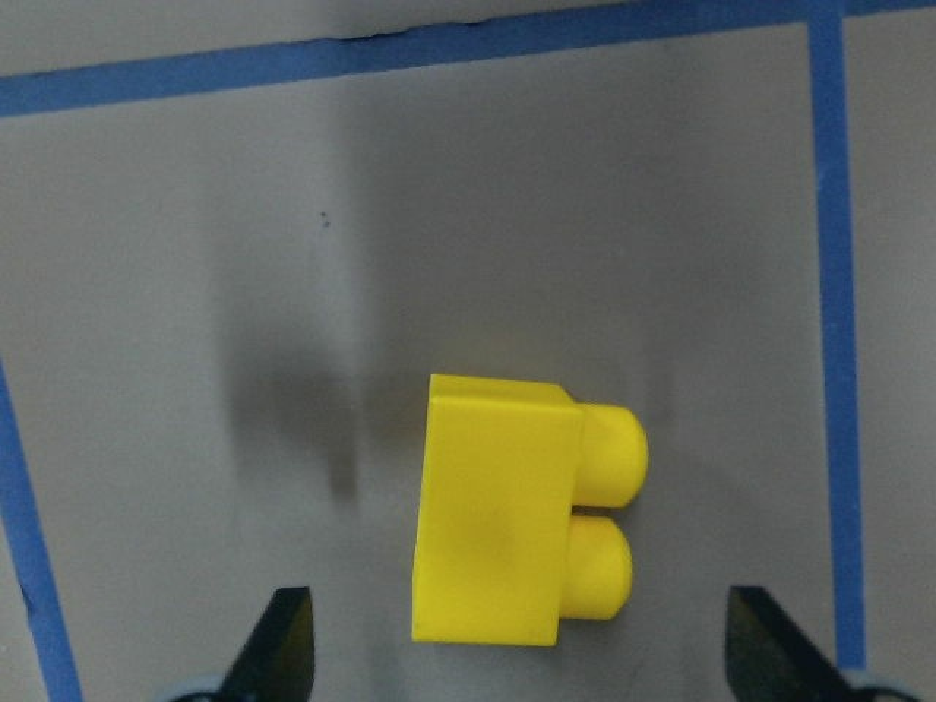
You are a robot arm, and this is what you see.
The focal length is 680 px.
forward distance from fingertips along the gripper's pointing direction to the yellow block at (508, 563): 1.2 centimeters.
